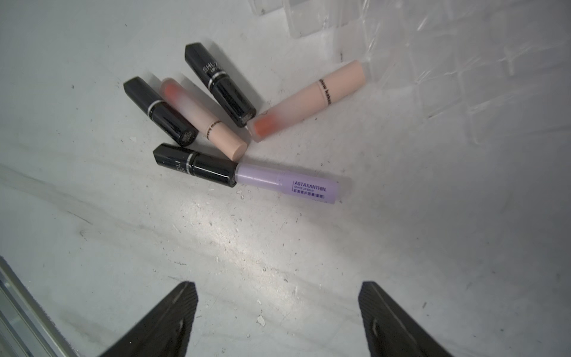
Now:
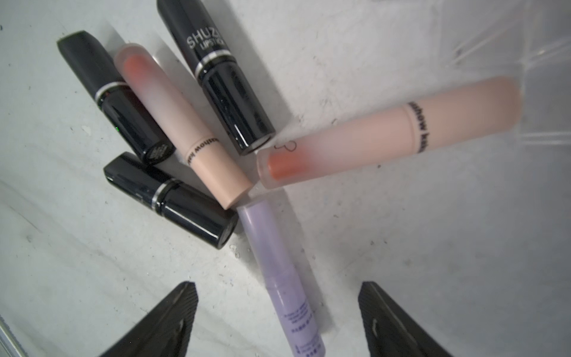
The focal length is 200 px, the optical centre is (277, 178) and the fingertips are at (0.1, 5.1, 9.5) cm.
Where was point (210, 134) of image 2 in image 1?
[218, 119]
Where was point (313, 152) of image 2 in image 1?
[277, 113]
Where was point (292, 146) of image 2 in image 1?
[265, 113]
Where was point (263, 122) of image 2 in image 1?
[248, 104]
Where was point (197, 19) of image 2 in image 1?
[206, 59]
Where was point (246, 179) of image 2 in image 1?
[242, 140]
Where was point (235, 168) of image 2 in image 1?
[235, 134]
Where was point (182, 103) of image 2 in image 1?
[200, 105]
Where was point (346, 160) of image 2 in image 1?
[294, 114]
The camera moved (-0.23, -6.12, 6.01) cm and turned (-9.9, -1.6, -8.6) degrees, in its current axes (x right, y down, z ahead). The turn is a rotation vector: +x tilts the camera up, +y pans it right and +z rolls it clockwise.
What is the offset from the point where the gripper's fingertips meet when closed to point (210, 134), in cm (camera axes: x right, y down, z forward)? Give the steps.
Same point in image 1: (218, 119)
Lens distortion: small
Corrected for the turn = (218, 119) rotated by (9.9, 1.6, 8.6) degrees = (233, 71)
Shift in y = 71 - 134 = -63 px
Pixels from centre = 71 - 178 = -107 px
Depth = (focal length · move down - pixels from centre · move ahead) / shift = (200 · (-6.12) - (-107) · 6.01) / (-63) = (-1224 - (-643.07)) / (-63) = -580.93 / (-63) = 9.2 cm
Right of the camera = (x - centre x) · depth / focal length = (210 - 277) · 9.2 / 200 = -3.1 cm
Down from the camera = (y - centre y) · depth / focal length = (134 - 178) · 9.2 / 200 = -2.0 cm
Offset = (right, down, depth) - fingertips = (-3.1, -2.0, 9.2) - (0.1, 5.1, 9.5) = (-3.2, -7.1, -0.3) cm
Would the fingertips close on that exact spot? no
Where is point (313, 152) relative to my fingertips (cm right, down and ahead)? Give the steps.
Same point in image 1: (277, 113)
Lens distortion: small, but non-square pixels can throw off triangulation
Depth ≈ 8.4 cm
Right of the camera = (x - centre x) · depth / focal length = (313 - 277) · 8.4 / 200 = 1.5 cm
Down from the camera = (y - centre y) · depth / focal length = (152 - 178) · 8.4 / 200 = -1.1 cm
Offset = (right, down, depth) - fingertips = (1.5, -1.1, 8.4) - (0.1, 5.1, 9.5) = (1.4, -6.2, -1.1) cm
Would the fingertips close on that exact spot? no
